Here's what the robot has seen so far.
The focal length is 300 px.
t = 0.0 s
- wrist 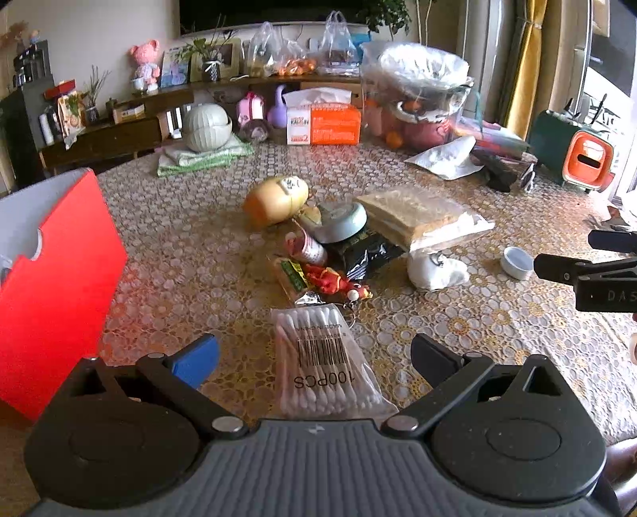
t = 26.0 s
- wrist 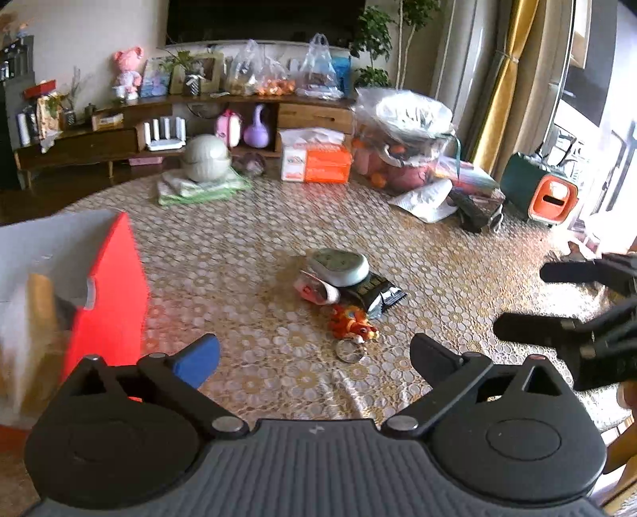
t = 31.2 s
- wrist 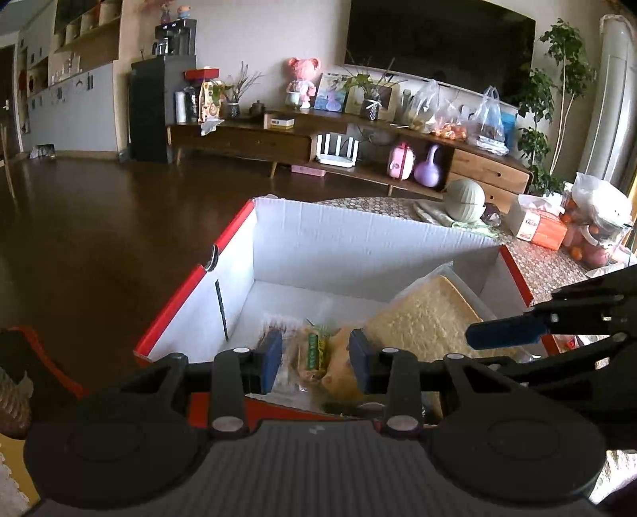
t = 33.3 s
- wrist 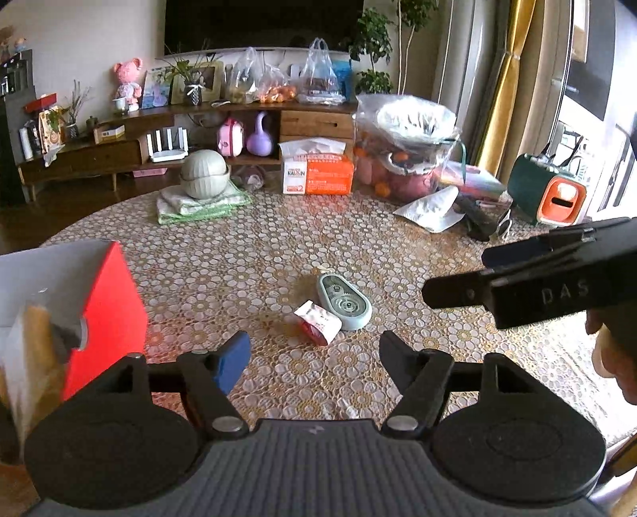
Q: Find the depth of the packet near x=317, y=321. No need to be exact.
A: approx. 11 inches
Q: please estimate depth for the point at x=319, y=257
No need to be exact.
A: approx. 16 inches
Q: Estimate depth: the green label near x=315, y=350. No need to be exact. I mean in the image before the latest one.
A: approx. 9 inches
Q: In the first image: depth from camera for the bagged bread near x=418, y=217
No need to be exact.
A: approx. 10 inches
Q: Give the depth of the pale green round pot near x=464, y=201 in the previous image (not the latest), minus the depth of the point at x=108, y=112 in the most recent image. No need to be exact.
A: -38 inches
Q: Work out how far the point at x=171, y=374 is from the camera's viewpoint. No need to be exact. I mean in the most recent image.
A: approx. 3 inches
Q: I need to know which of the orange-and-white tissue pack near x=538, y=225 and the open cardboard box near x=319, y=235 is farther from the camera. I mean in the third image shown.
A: the orange-and-white tissue pack
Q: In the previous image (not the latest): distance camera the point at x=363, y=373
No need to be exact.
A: approx. 4 inches
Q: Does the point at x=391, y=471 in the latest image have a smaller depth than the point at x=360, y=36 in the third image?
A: yes
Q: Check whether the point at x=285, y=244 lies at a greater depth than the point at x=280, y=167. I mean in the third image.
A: no
